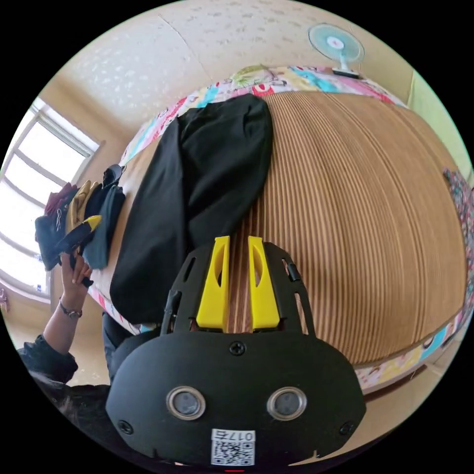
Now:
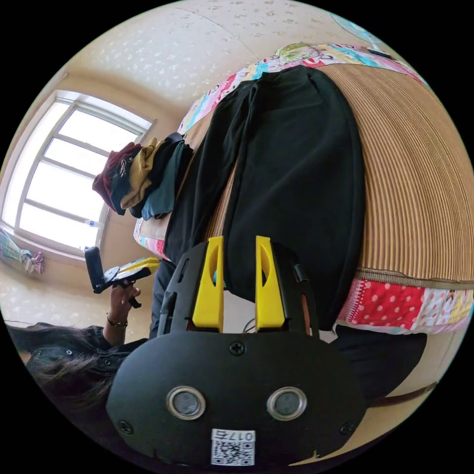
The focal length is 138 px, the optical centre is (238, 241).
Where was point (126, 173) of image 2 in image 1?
[61, 225]
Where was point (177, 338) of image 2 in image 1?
on the gripper
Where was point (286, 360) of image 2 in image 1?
on the gripper
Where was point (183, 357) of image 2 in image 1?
on the gripper
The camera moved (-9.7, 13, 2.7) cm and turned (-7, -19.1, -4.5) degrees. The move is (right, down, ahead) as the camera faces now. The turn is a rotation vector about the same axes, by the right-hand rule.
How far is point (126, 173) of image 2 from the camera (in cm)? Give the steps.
In image 1: (61, 225)
Lens distortion: too large to triangulate
Depth by eye ≈ 43.5 cm
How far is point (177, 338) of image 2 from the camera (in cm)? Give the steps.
In image 1: it moves with the camera, so can't triangulate
Depth by eye ≈ 4.6 cm
